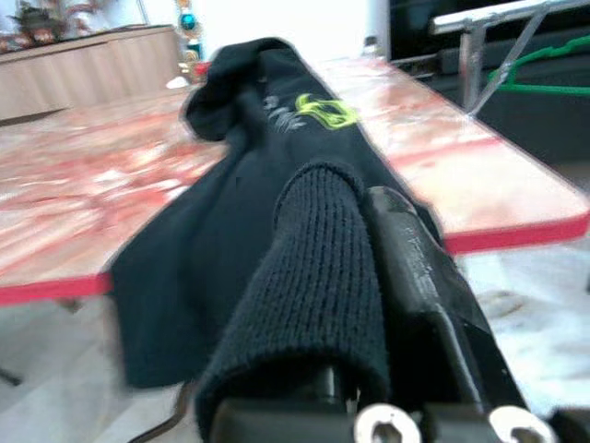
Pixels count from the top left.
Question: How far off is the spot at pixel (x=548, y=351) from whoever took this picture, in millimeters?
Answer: That's 985 mm.

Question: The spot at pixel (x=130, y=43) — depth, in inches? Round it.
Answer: That's 42 in.

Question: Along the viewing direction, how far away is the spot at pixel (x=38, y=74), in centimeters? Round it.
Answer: It's 104 cm away.

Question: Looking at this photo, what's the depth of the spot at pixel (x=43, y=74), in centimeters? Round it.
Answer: 104 cm, roughly.

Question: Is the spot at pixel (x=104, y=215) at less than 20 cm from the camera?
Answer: No.

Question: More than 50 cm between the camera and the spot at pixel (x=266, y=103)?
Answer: No.

